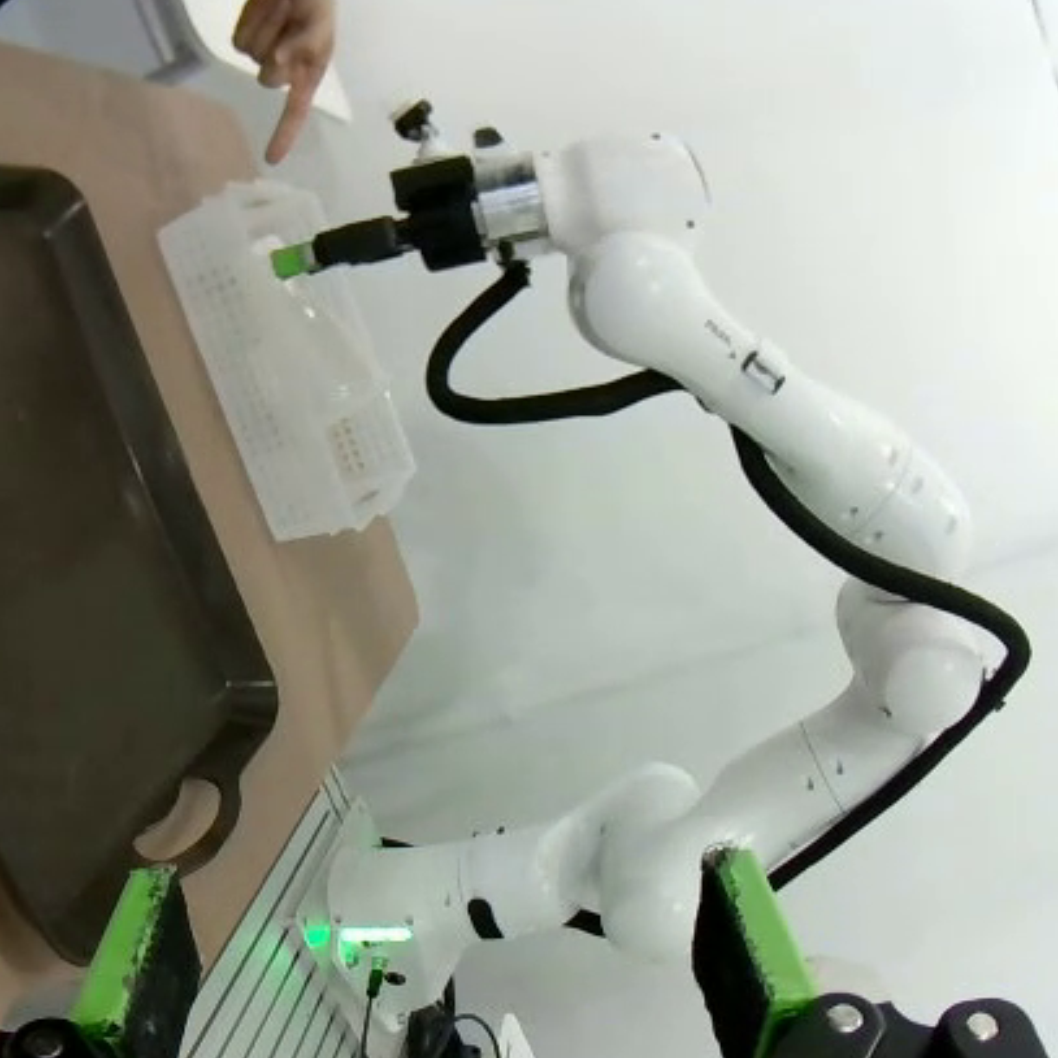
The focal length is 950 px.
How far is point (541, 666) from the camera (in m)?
1.95
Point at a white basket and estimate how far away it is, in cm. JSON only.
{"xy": [284, 347], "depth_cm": 68.1}
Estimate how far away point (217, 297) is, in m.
0.68
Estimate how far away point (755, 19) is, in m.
1.26
